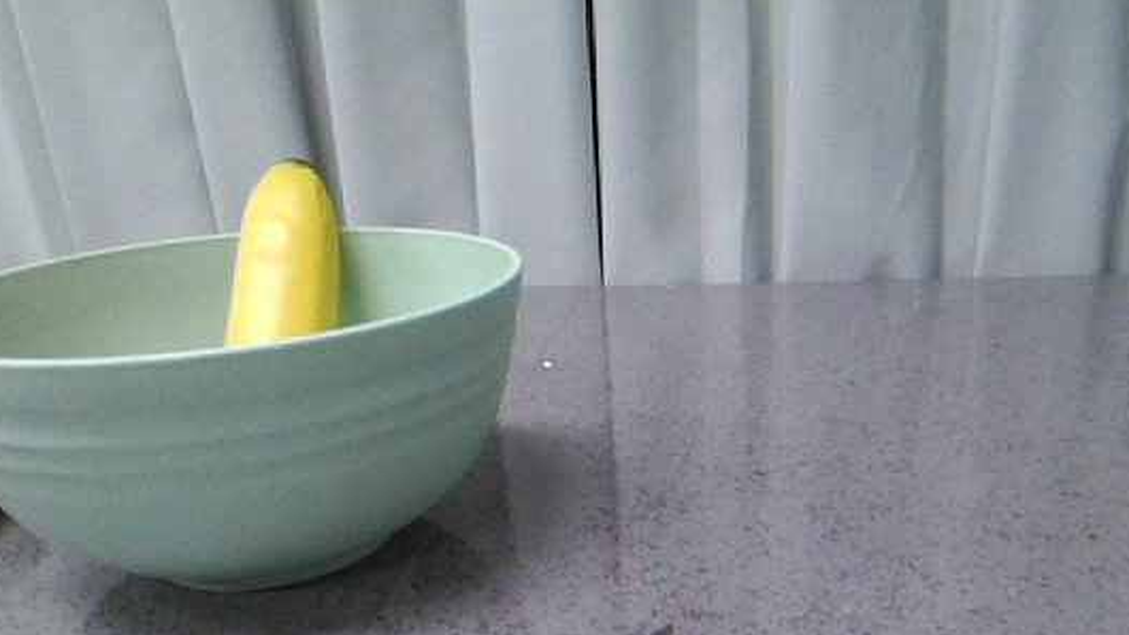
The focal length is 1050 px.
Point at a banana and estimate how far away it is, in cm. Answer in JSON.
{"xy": [284, 292], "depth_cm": 40.2}
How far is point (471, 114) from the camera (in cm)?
75.1
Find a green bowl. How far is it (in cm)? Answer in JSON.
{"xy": [167, 452], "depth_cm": 28.3}
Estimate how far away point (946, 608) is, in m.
0.326
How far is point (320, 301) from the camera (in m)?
0.411
